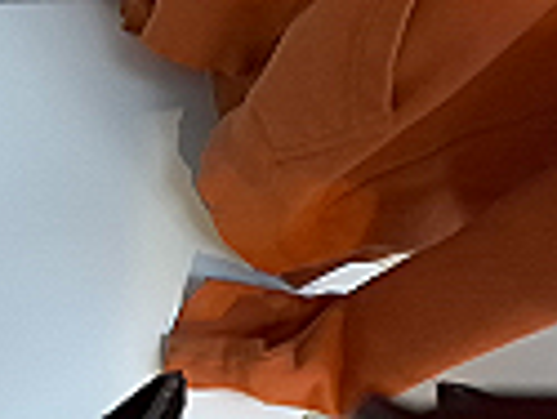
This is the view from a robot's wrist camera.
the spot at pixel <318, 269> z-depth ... 0.380 metres.
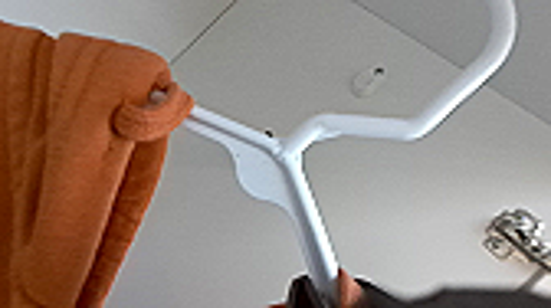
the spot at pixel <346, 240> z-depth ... 0.312 metres.
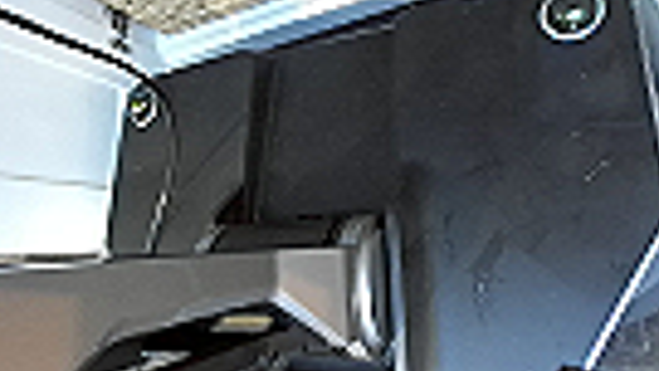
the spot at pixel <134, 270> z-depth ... 0.178 metres.
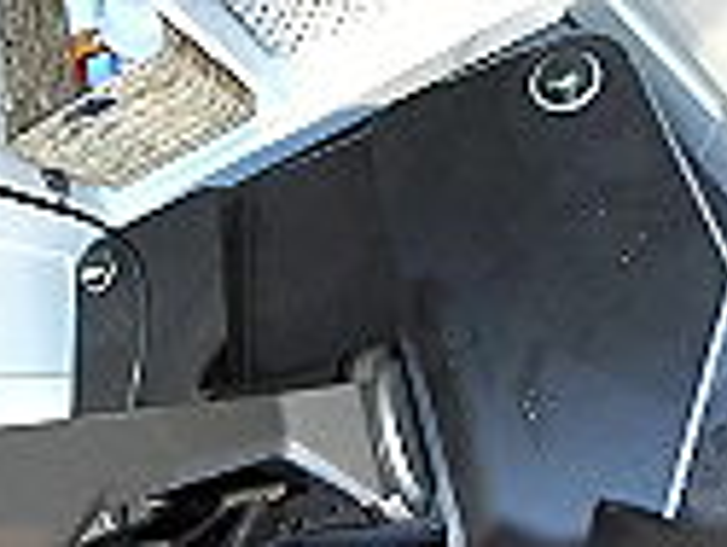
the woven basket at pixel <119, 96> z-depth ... 0.658 metres.
